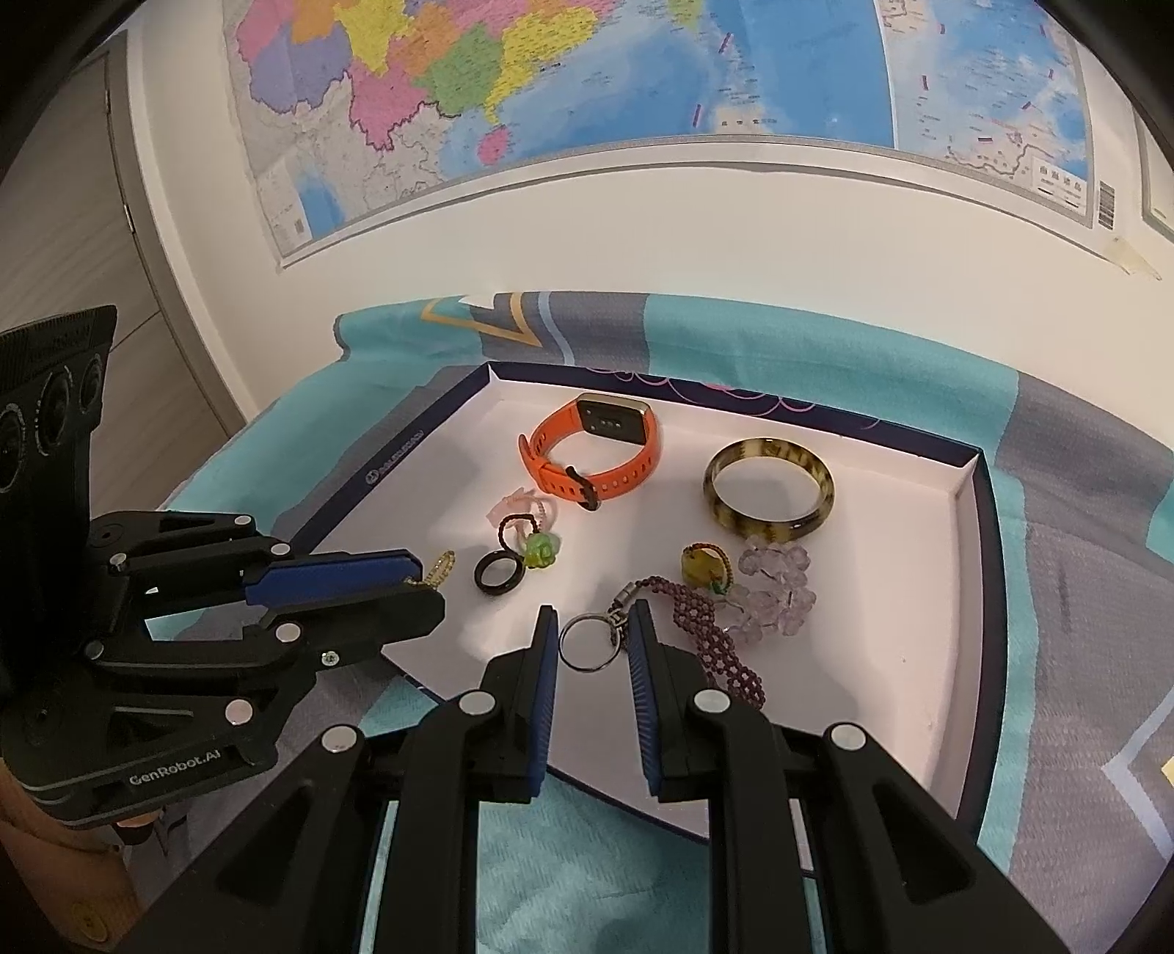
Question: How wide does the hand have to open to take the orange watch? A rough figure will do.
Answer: Probably around 67mm.

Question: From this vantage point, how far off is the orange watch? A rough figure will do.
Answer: It's roughly 236mm from the lens.

